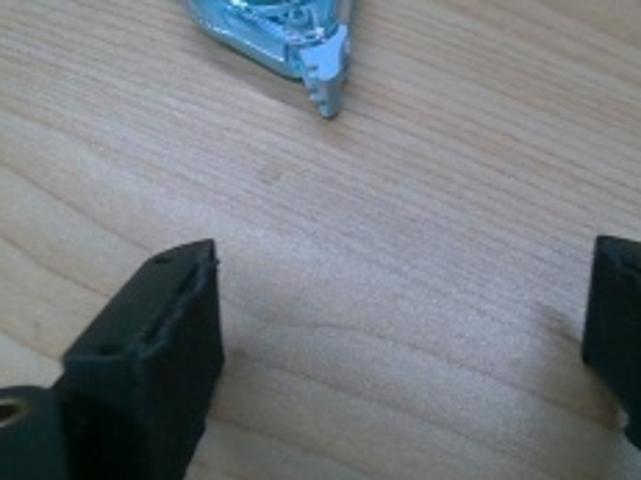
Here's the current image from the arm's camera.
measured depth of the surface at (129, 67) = 14.5 cm
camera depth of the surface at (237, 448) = 10.4 cm
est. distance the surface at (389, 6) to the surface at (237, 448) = 11.0 cm
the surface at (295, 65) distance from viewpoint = 13.5 cm
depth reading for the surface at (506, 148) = 13.0 cm
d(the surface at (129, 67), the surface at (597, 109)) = 11.0 cm
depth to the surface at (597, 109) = 13.4 cm
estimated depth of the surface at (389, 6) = 15.1 cm
